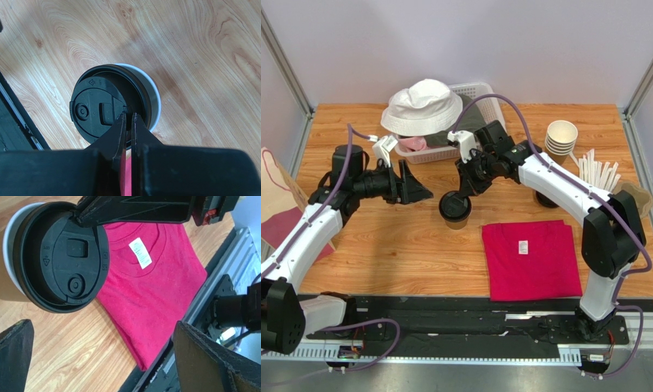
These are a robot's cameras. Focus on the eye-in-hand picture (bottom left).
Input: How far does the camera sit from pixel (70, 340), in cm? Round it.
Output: 37
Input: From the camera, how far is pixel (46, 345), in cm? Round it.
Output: 35
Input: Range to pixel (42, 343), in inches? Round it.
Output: 13
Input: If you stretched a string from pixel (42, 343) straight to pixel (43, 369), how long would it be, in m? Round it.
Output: 0.03
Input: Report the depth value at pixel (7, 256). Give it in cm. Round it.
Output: 22
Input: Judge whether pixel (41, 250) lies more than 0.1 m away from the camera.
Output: yes
